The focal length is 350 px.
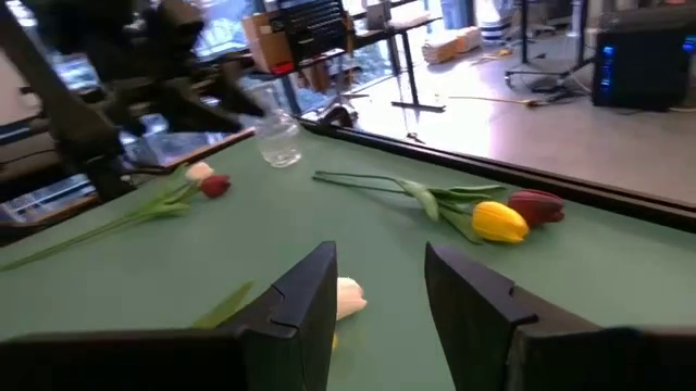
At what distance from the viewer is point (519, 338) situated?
0.189 ft

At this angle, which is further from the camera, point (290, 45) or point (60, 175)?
point (290, 45)

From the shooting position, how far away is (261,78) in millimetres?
2501

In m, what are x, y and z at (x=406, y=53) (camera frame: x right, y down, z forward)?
(0.462, -1.281, 3.182)

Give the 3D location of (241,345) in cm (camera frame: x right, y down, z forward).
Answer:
(-1.1, 1.5, 3.4)

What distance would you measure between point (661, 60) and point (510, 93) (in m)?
1.07

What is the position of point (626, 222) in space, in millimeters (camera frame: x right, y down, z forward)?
(225, 22, 290)

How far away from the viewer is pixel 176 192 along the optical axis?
0.57 m

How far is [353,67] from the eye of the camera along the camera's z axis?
370.1 centimetres

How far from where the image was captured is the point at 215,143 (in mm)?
778

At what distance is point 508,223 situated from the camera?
0.29 m

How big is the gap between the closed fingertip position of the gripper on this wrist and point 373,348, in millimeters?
164

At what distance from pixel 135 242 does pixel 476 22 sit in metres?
5.24

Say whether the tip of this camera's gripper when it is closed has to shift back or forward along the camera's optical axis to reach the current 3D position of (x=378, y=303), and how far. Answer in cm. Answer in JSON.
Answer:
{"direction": "forward", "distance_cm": 17.3}

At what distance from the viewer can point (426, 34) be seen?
14.505 ft

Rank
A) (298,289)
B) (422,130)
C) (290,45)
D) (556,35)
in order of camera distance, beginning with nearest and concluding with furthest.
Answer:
(298,289) → (290,45) → (422,130) → (556,35)

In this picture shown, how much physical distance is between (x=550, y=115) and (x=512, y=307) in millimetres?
2907

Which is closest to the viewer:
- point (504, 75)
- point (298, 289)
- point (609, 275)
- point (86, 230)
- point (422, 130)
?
point (298, 289)

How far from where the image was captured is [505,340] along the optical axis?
6.2 cm

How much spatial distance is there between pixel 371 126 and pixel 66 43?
9.844 ft

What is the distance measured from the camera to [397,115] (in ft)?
11.06

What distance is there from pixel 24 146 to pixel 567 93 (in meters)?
3.27

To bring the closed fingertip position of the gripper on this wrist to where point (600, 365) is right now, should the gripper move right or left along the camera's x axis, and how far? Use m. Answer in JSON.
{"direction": "right", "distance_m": 0.019}

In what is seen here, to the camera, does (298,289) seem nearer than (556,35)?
Yes

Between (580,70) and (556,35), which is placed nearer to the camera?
(580,70)

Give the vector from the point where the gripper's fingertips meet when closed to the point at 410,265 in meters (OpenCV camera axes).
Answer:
(0.039, 0.044, 0.203)

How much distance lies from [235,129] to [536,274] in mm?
308
